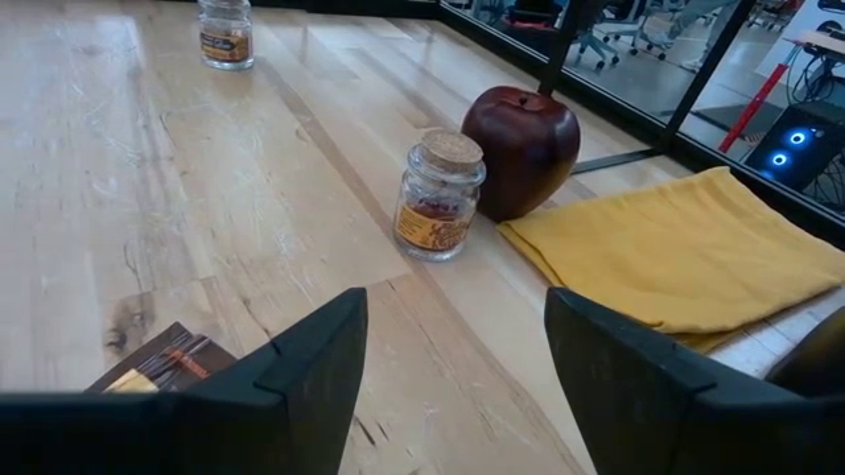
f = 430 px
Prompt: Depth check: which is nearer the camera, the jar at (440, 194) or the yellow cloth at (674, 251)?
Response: jar

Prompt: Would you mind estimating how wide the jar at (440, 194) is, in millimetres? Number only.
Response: 39

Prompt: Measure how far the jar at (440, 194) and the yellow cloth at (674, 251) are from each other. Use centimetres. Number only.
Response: 16.8

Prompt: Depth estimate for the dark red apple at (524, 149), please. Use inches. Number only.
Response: 8.8

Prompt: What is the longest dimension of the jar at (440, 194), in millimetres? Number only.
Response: 66

